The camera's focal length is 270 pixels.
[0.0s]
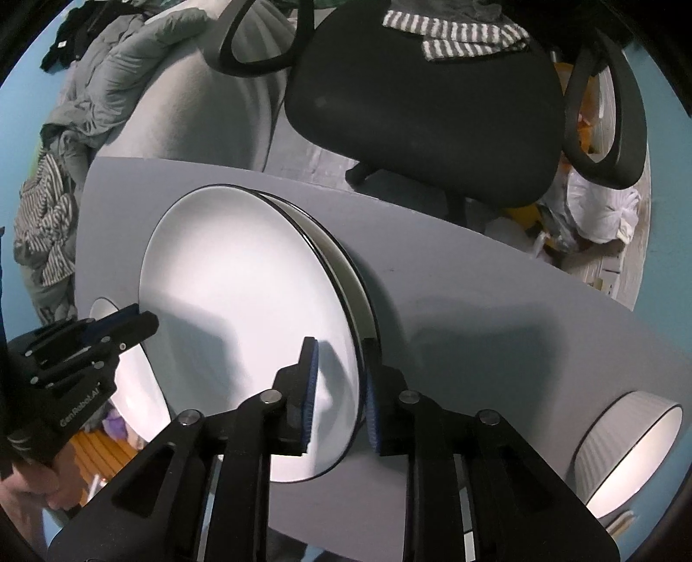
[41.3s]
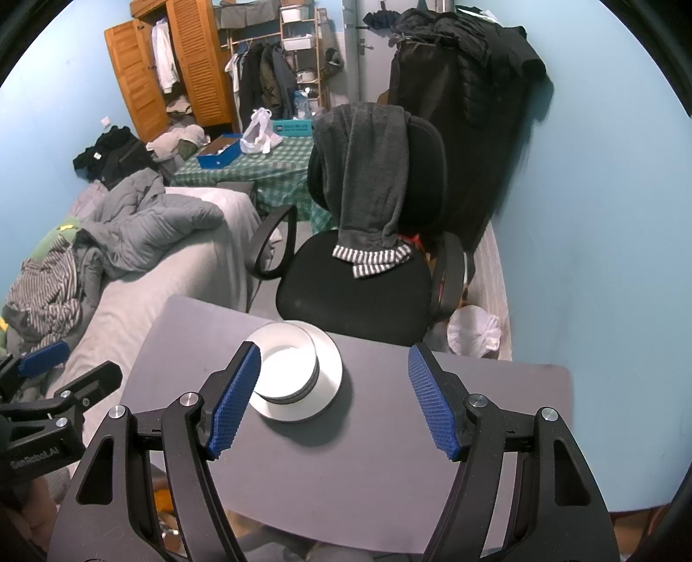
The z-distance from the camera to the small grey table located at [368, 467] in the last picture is 13.4 in.
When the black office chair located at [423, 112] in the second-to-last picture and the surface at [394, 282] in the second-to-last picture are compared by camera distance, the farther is the black office chair located at [423, 112] in the second-to-last picture.
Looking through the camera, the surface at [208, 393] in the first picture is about 6.4 in away.
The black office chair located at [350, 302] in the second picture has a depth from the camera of 30.4 in.
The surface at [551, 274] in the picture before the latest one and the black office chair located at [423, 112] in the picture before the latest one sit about 12.0 in from each other.
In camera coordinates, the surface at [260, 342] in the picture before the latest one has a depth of 5.8 in.
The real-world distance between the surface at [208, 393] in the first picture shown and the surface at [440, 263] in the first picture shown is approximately 6.8 in.
